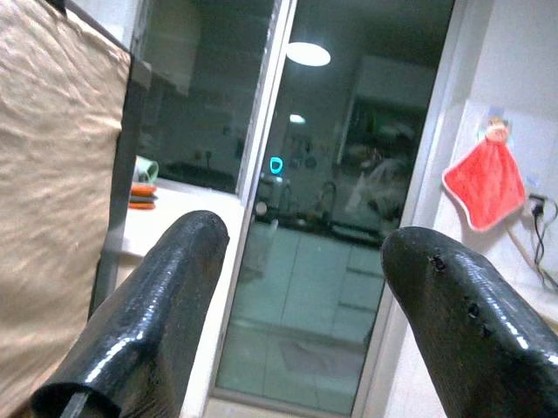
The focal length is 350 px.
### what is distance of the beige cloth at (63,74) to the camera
34.7 centimetres, roughly.

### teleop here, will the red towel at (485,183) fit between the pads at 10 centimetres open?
No.

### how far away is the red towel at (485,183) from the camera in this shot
Its depth is about 99.3 centimetres.

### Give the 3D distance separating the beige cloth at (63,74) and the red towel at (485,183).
roughly 103.3 centimetres

